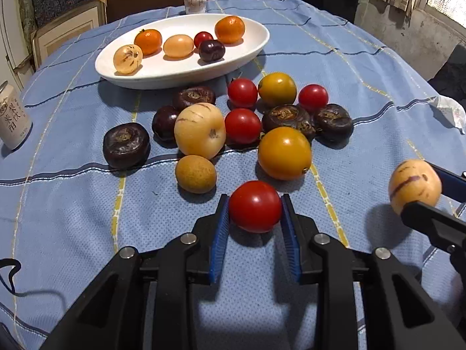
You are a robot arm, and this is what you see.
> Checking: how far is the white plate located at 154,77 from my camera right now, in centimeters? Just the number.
16.8
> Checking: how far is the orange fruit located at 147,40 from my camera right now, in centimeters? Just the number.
23.5
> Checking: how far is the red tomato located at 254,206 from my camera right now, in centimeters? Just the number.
10.4
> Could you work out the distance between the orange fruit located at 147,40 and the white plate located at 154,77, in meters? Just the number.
0.128
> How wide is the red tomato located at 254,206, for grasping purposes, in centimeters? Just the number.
2.9
